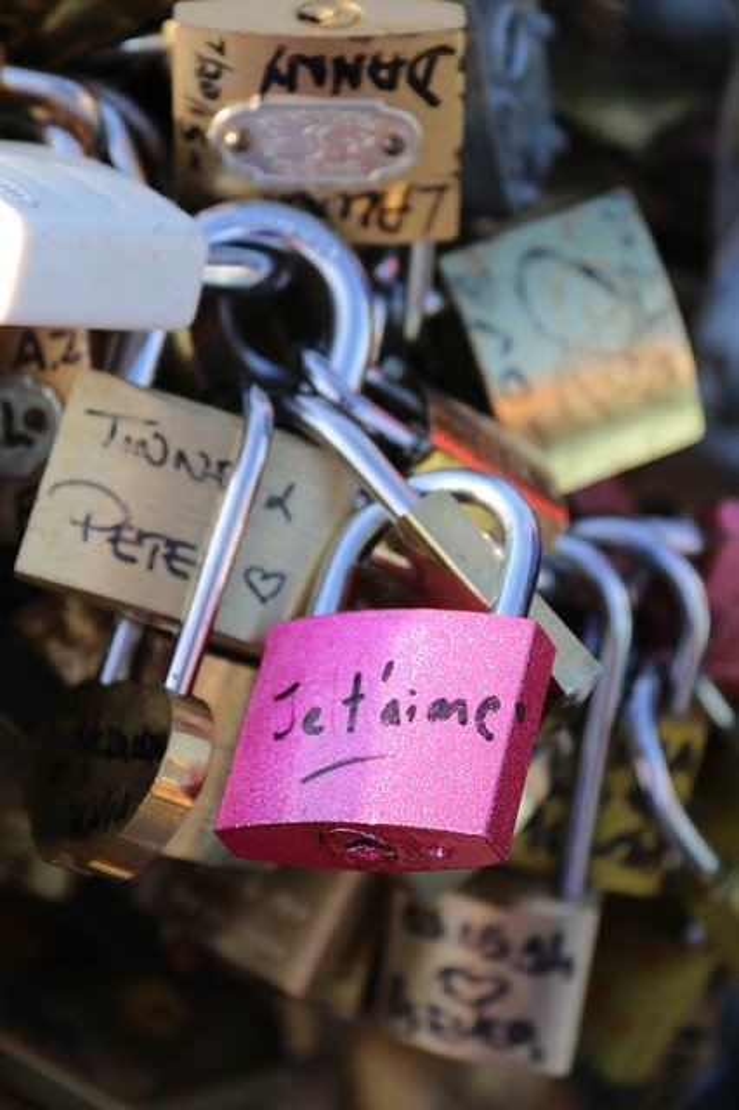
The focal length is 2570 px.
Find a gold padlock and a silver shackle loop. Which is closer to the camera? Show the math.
Gold padlock: at (580, 339), depth ≈ 43.1 cm
Silver shackle loop: at (422, 486), depth ≈ 36.8 cm
Compare the depths: 36.8 < 43.1
Closer to the camera: silver shackle loop
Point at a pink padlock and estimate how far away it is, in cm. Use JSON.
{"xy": [396, 729], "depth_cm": 32.7}
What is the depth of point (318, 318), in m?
0.41
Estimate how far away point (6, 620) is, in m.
0.41
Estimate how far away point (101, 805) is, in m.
0.35
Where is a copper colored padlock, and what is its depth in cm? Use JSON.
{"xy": [141, 727], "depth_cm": 35.4}
